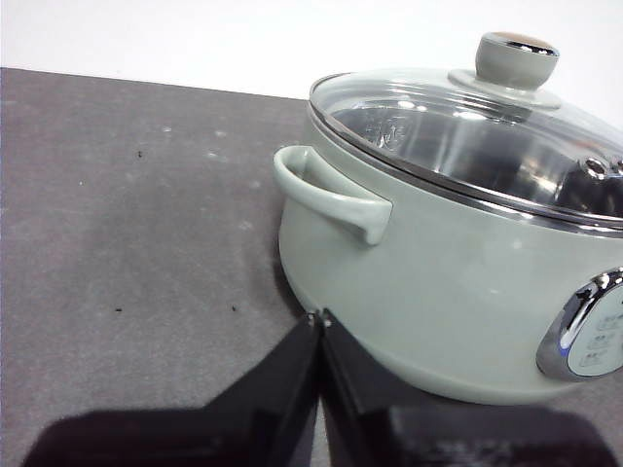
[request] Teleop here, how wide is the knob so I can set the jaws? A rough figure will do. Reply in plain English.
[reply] Approximately 4 cm.
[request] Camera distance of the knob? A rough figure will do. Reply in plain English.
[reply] The knob sits about 26 cm away.
